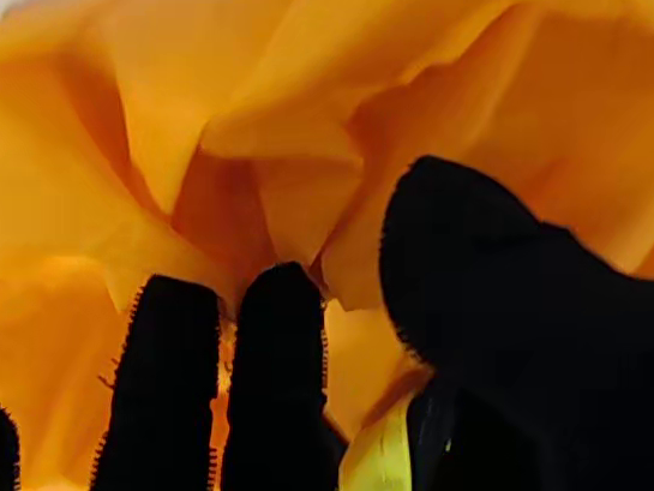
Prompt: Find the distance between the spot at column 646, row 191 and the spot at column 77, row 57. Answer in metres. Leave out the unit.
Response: 0.09

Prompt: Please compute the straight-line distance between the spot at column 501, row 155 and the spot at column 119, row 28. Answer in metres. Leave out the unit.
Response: 0.06

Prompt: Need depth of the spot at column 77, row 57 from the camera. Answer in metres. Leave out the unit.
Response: 0.10

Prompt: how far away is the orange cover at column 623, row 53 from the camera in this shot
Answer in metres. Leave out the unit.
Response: 0.10

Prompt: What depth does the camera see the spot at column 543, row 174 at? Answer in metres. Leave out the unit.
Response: 0.11

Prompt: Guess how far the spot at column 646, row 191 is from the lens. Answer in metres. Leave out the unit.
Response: 0.11

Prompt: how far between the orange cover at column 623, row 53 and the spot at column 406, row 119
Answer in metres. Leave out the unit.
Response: 0.03

